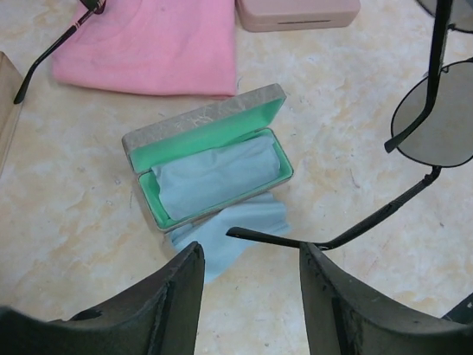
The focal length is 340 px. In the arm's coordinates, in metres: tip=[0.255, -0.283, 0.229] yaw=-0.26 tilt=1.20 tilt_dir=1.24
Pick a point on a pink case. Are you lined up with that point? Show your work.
Pink case: pixel (259, 15)
Where the gripper would land if lowered vertically: (217, 291)
Offset right in the picture ≈ 0.039 m
Offset up in the picture ≈ 0.328 m
Picture right, in the arm's axes = (cos(yaw), sin(yaw)) = (cos(-0.26), sin(-0.26)) = (0.966, -0.257)
Picture up, in the arm's axes = (-sin(yaw), cos(yaw)) = (0.257, 0.966)
Move = offset right × picture right + offset up × picture up = 0.039 × (0.966, -0.257) + 0.328 × (0.257, 0.966) = (0.122, 0.307) m
Target = tip + move = (0.255, -0.283) + (0.122, 0.307) = (0.377, 0.024) m
Length of the move = √(0.122² + 0.307²) = 0.330 m
Lined up (within 0.02 m)? 0.330 ≥ 0.02, so no
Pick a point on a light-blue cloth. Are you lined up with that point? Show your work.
Light-blue cloth: pixel (200, 181)
Where the gripper would land if lowered vertically: (217, 291)
Offset right in the picture ≈ -0.023 m
Offset up in the picture ≈ 0.114 m
Picture right, in the arm's axes = (cos(yaw), sin(yaw)) = (cos(-0.26), sin(-0.26)) = (0.966, -0.257)
Picture up, in the arm's axes = (-sin(yaw), cos(yaw)) = (0.257, 0.966)
Move = offset right × picture right + offset up × picture up = -0.023 × (0.966, -0.257) + 0.114 × (0.257, 0.966) = (0.007, 0.116) m
Target = tip + move = (0.255, -0.283) + (0.007, 0.116) = (0.262, -0.167) m
Length of the move = √(0.007² + 0.116²) = 0.116 m
Lined up (within 0.02 m)? 0.116 ≥ 0.02, so no
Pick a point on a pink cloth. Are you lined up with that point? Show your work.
Pink cloth: pixel (148, 47)
Where the gripper would land if lowered vertically: (217, 291)
Offset right in the picture ≈ -0.089 m
Offset up in the picture ≈ 0.264 m
Picture right, in the arm's axes = (cos(yaw), sin(yaw)) = (cos(-0.26), sin(-0.26)) = (0.966, -0.257)
Picture up, in the arm's axes = (-sin(yaw), cos(yaw)) = (0.257, 0.966)
Move = offset right × picture right + offset up × picture up = -0.089 × (0.966, -0.257) + 0.264 × (0.257, 0.966) = (-0.018, 0.278) m
Target = tip + move = (0.255, -0.283) + (-0.018, 0.278) = (0.237, -0.005) m
Length of the move = √((-0.018)² + 0.278²) = 0.279 m
Lined up (within 0.02 m)? 0.279 ≥ 0.02, so no
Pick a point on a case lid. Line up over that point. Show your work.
Case lid: pixel (207, 127)
Where the gripper would land if lowered vertically: (217, 291)
Offset right in the picture ≈ -0.019 m
Offset up in the picture ≈ 0.141 m
Picture right, in the arm's axes = (cos(yaw), sin(yaw)) = (cos(-0.26), sin(-0.26)) = (0.966, -0.257)
Picture up, in the arm's axes = (-sin(yaw), cos(yaw)) = (0.257, 0.966)
Move = offset right × picture right + offset up × picture up = -0.019 × (0.966, -0.257) + 0.141 × (0.257, 0.966) = (0.018, 0.141) m
Target = tip + move = (0.255, -0.283) + (0.018, 0.141) = (0.273, -0.142) m
Length of the move = √(0.018² + 0.141²) = 0.142 m
Lined up to begin with (within 0.02 m)? 0.142 ≥ 0.02, so no
